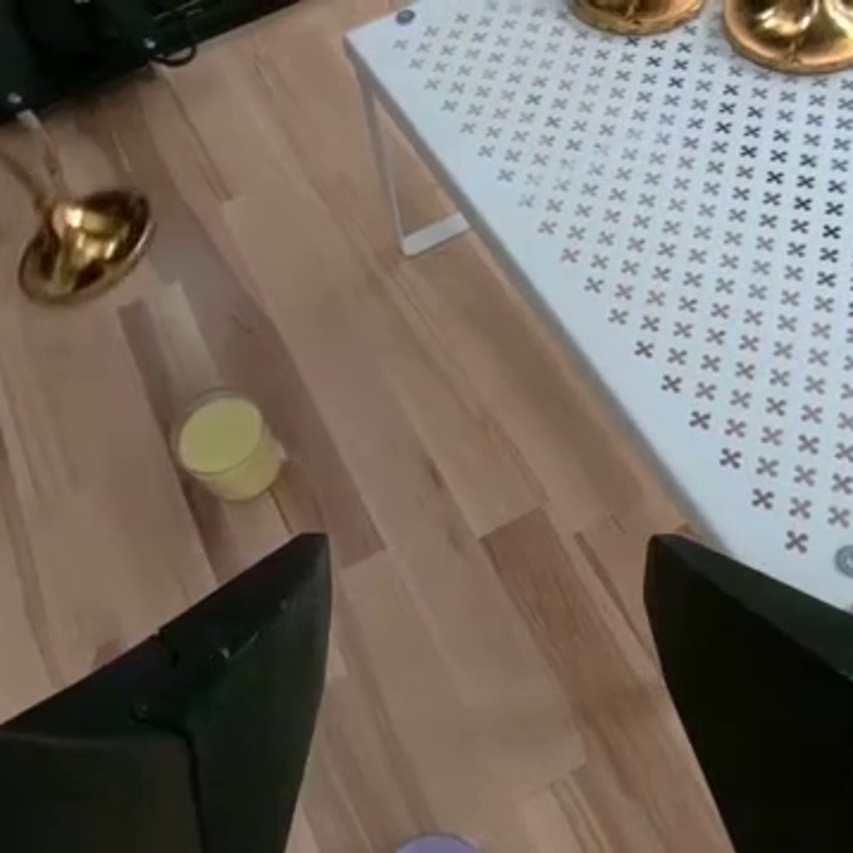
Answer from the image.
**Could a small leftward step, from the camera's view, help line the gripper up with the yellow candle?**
Yes

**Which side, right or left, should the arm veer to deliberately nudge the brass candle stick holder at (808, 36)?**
Right

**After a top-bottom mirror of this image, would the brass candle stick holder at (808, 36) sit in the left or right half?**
Right

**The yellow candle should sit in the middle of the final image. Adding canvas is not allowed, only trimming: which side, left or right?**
Right

